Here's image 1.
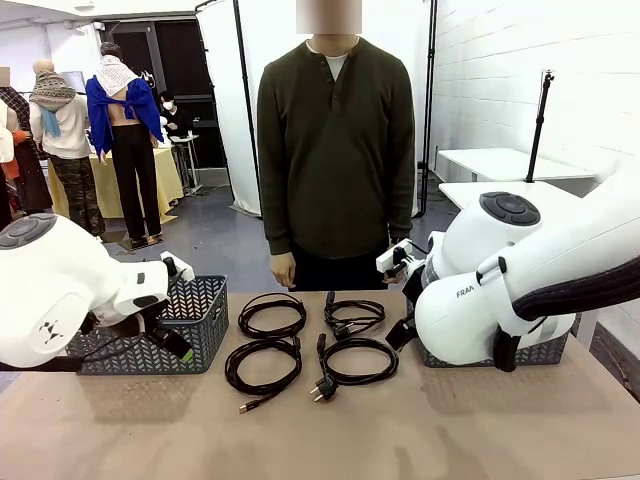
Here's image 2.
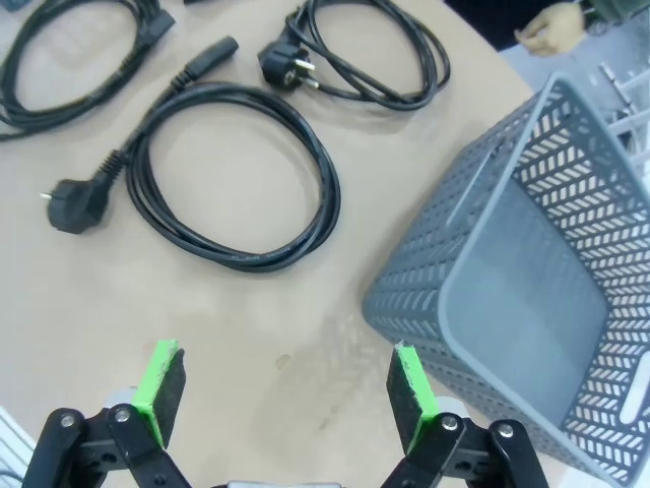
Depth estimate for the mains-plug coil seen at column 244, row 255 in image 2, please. Approximately 25.0 centimeters
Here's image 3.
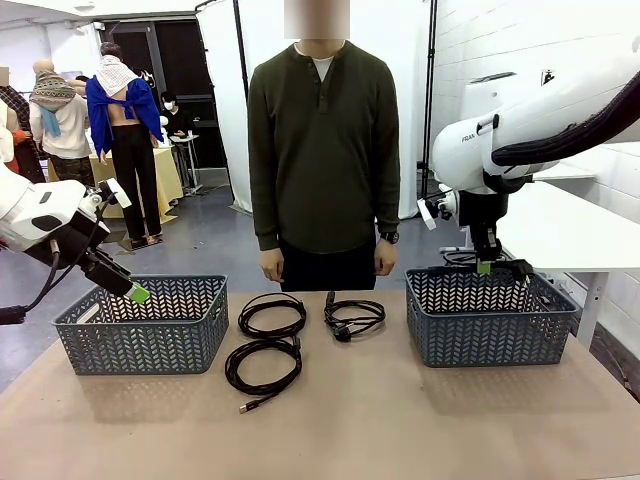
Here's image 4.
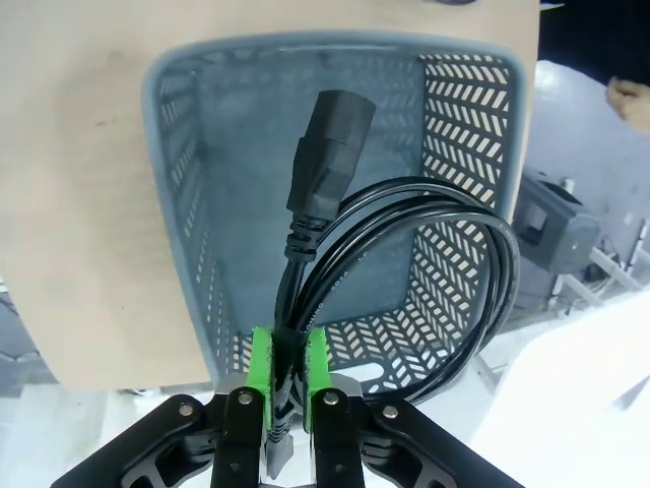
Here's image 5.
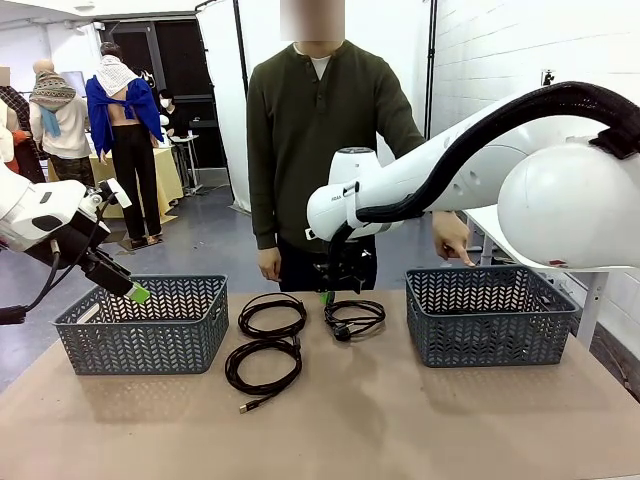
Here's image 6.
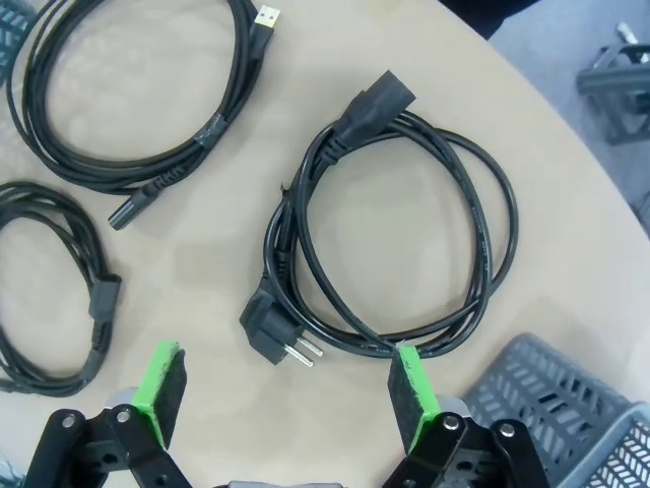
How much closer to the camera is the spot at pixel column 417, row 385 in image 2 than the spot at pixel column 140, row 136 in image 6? 9.2 centimeters
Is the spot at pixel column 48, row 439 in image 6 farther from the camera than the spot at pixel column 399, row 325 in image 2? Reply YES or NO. NO
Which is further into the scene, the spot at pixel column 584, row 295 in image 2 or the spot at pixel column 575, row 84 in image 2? The spot at pixel column 584, row 295 in image 2
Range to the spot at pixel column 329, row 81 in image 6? Approximately 20.6 centimeters
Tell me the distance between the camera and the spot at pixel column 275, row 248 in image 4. Approximately 35.1 centimeters
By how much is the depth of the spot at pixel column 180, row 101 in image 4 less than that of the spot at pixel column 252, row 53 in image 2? 6.3 centimeters
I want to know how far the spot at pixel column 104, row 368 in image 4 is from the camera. Approximately 37.8 centimeters
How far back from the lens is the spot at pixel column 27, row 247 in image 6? Approximately 21.4 centimeters
